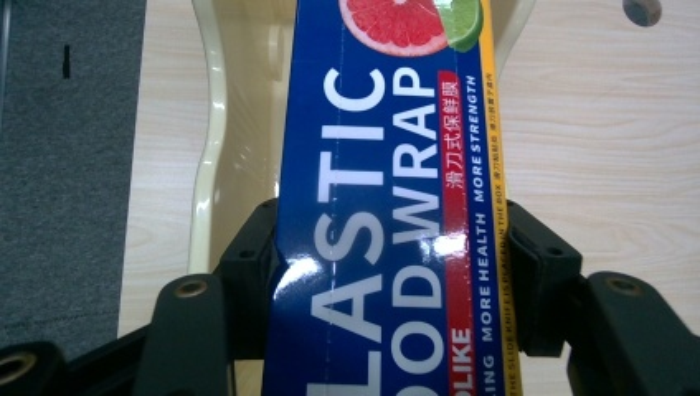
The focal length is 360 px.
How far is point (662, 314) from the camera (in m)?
0.061
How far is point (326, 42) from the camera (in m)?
0.098
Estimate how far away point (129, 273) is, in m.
0.327
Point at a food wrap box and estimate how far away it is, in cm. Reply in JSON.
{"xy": [392, 319], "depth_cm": 7.8}
